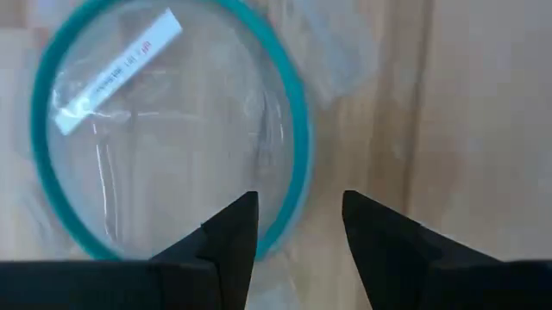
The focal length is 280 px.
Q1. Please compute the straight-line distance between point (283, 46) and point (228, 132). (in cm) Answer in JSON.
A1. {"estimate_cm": 4.7}

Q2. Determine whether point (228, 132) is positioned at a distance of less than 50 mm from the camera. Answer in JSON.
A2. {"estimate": false}

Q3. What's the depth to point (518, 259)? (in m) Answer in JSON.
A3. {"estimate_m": 0.104}

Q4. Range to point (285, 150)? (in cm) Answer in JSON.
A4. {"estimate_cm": 12.6}

